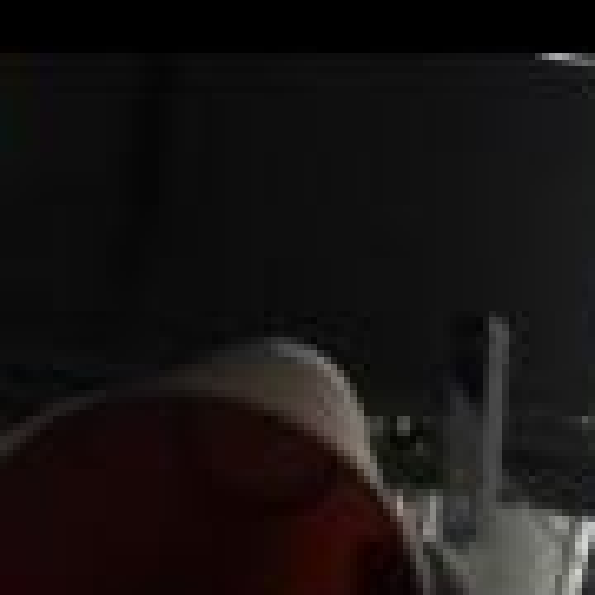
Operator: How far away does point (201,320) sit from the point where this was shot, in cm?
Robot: Somewhere near 120.0 cm.
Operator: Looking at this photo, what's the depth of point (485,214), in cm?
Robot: 122.2 cm.
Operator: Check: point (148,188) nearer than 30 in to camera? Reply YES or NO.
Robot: NO
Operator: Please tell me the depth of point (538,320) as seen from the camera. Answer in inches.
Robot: It's about 48.4 in away.
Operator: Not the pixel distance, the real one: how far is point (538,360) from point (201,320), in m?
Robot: Just about 0.510 m.
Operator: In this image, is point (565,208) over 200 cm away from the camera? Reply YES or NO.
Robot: NO
